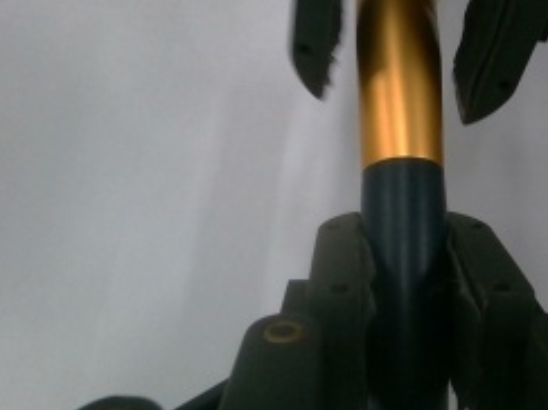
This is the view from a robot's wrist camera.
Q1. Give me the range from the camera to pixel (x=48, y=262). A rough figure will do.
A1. I'd say 15 centimetres.

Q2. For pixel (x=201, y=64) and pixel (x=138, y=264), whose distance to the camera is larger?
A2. Looks like pixel (x=201, y=64).

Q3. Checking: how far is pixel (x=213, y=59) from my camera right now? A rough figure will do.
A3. It's roughly 17 centimetres from the lens.

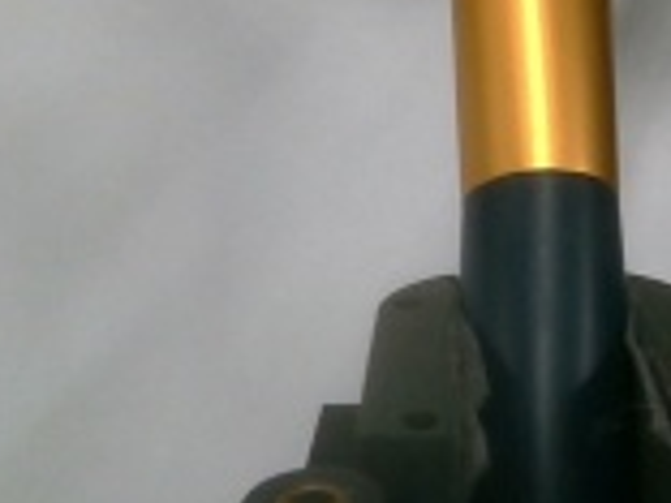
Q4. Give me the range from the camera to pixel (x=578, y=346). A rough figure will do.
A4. I'd say 8 centimetres.

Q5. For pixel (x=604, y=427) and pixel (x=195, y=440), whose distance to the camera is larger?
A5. Looks like pixel (x=195, y=440).

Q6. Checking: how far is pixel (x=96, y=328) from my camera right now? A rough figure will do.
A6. It's roughly 18 centimetres from the lens.

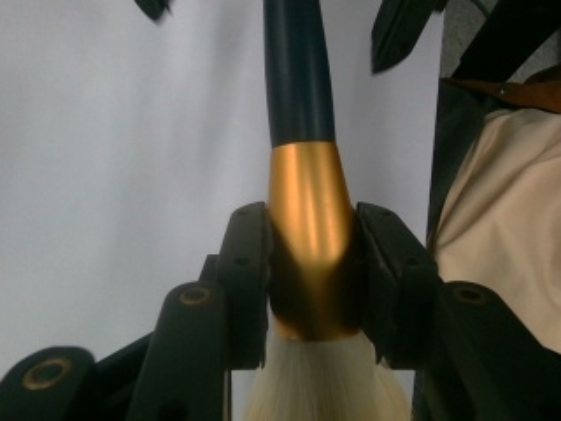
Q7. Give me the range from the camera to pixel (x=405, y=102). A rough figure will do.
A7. I'd say 20 centimetres.

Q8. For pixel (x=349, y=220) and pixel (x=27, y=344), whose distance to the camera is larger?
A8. Looks like pixel (x=27, y=344).

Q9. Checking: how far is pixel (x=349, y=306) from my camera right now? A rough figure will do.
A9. It's roughly 8 centimetres from the lens.

